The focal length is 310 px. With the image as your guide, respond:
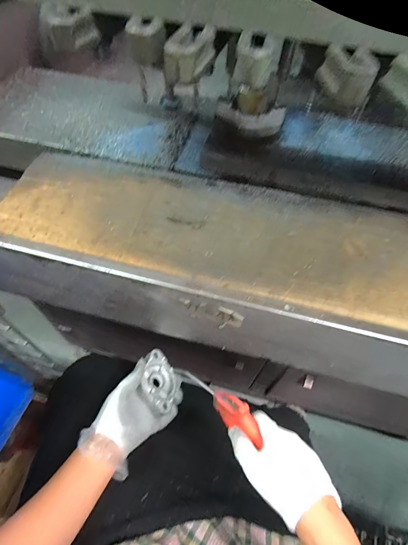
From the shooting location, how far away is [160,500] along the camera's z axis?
428 millimetres

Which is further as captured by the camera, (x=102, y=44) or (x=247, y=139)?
(x=247, y=139)

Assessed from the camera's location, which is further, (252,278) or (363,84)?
(252,278)

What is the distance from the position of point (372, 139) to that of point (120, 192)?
0.403 meters

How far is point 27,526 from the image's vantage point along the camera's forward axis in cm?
33.0

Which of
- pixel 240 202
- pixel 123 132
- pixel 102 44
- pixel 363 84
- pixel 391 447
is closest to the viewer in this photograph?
pixel 363 84

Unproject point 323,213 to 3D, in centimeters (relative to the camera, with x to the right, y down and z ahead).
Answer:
(16.5, -8.1, 42.4)

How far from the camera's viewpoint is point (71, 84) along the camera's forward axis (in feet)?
2.205

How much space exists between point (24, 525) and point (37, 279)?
0.281 metres

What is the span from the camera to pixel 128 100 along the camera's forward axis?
630mm

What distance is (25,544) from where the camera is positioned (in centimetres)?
31.7

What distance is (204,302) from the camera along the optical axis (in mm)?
350

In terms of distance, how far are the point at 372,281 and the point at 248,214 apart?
0.582 feet

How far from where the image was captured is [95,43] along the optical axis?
305 mm

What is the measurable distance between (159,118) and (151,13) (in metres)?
0.343

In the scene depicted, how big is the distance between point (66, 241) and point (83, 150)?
0.733ft

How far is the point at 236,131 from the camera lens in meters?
0.462

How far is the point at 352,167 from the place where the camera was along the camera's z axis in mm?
449

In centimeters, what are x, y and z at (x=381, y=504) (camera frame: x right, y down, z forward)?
(56.2, 73.4, 96.6)

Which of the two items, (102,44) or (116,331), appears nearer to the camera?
(102,44)

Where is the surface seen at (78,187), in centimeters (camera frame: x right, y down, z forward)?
(-19.1, -12.9, 46.3)

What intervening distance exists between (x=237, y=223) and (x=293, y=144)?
16.5 cm

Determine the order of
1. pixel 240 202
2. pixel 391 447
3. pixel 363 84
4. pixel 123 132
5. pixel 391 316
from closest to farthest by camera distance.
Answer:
1. pixel 363 84
2. pixel 391 316
3. pixel 240 202
4. pixel 123 132
5. pixel 391 447
